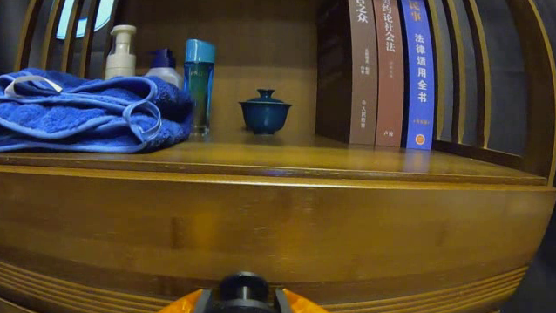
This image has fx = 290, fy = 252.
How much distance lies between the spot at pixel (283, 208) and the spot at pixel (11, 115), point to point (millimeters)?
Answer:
The vector from the spot at pixel (283, 208) to the spot at pixel (11, 115) has a length of 207 mm.
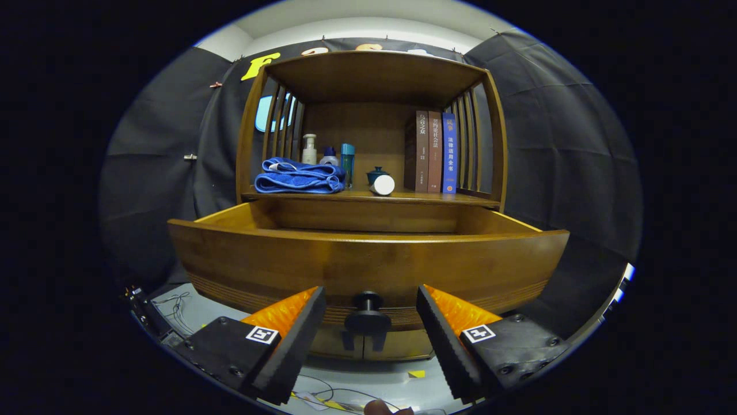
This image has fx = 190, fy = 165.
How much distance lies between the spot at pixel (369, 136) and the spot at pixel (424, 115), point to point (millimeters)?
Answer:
The vector from the spot at pixel (369, 136) to the spot at pixel (424, 115) has a length of 226 mm.
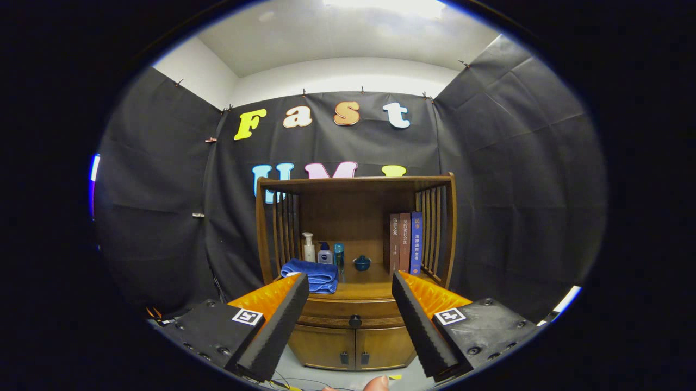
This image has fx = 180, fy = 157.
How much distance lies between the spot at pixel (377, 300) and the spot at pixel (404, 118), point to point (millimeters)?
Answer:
The vector from the spot at pixel (377, 300) to the spot at pixel (404, 118) has a length of 1374 mm.
